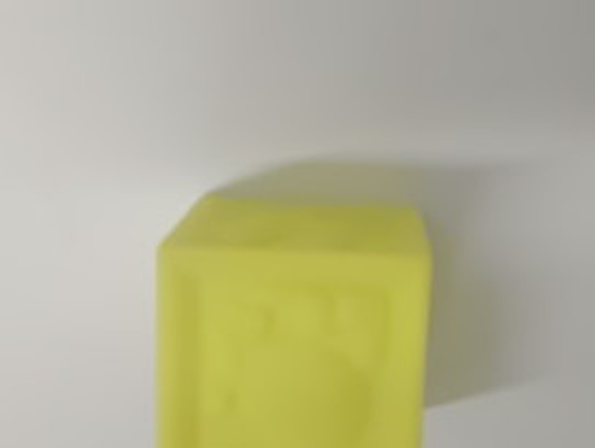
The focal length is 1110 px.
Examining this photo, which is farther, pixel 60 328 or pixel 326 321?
pixel 60 328

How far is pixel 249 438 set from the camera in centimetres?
23.1

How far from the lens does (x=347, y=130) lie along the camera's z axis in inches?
10.35

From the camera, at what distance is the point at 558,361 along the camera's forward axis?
0.890 feet

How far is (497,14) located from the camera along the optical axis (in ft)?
0.836

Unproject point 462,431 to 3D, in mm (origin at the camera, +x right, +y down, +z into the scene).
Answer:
(42, 52, 276)

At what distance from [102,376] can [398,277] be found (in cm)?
9.4

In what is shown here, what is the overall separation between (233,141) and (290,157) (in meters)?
0.014

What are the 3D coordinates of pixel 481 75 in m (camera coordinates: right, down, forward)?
(0.043, -0.034, 0.258)

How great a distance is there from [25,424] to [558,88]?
155 mm

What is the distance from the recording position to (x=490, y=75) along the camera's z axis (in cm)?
25.8

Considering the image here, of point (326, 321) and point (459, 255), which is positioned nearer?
point (326, 321)

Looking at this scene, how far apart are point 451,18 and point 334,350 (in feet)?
0.274

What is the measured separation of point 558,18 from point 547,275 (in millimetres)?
61

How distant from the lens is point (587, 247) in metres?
0.265

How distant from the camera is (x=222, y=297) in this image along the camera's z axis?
224 millimetres

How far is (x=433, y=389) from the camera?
0.902 feet

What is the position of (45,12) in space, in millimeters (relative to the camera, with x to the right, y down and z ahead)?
(-57, -48, 262)

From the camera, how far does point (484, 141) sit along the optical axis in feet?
0.857
